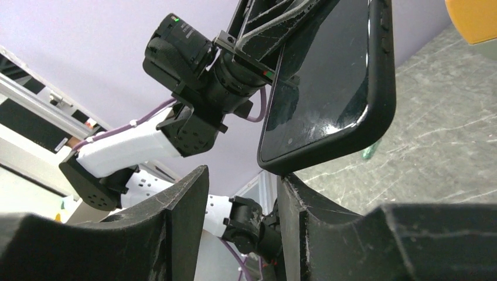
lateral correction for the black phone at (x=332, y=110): Right
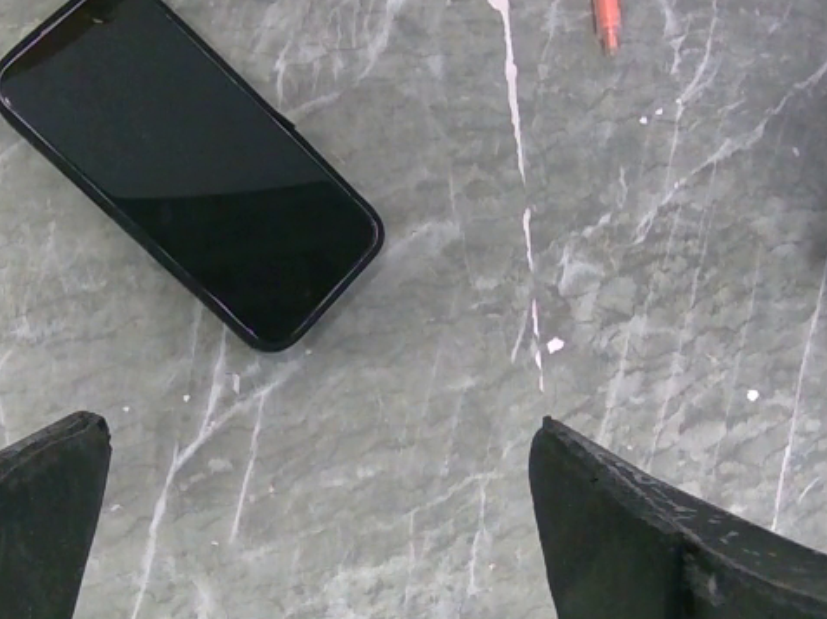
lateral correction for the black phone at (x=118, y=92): Left
